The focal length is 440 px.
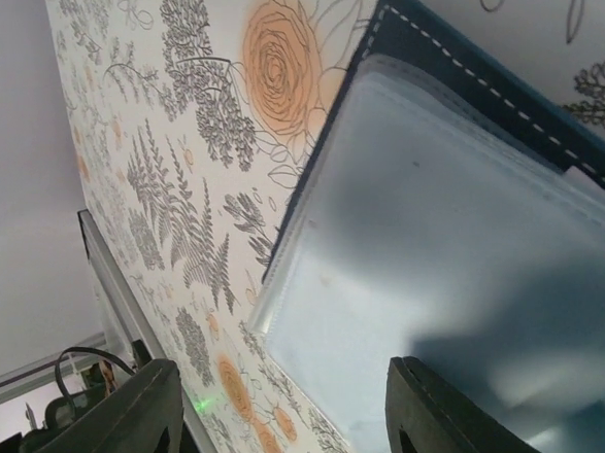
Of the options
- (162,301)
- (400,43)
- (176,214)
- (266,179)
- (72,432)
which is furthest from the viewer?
(162,301)

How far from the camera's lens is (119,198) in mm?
361

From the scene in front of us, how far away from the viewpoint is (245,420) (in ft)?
0.86

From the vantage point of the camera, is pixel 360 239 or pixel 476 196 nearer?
pixel 476 196

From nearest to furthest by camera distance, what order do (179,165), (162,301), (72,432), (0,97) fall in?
(72,432), (179,165), (162,301), (0,97)

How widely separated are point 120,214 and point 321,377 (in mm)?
314

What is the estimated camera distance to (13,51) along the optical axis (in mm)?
417

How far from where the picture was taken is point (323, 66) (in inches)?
4.58

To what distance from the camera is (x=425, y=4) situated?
87 mm

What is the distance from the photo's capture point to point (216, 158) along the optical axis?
185 millimetres

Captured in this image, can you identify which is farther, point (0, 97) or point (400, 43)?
point (0, 97)

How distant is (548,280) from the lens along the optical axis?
6.7 centimetres

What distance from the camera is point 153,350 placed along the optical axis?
42.9cm

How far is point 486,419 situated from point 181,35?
173mm

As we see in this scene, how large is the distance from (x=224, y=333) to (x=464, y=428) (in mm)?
199

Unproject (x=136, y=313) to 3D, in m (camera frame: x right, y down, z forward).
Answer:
(-0.172, 0.090, 0.448)

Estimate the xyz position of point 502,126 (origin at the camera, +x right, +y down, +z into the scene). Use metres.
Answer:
(0.031, -0.016, 0.071)

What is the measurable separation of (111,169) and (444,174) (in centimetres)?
33.7

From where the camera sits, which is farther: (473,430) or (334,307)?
(334,307)

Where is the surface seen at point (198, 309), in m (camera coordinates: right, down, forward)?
(-0.065, 0.052, 0.273)

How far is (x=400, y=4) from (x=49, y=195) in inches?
22.10

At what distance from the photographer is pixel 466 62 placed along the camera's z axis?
75 mm

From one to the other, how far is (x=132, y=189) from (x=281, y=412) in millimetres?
196
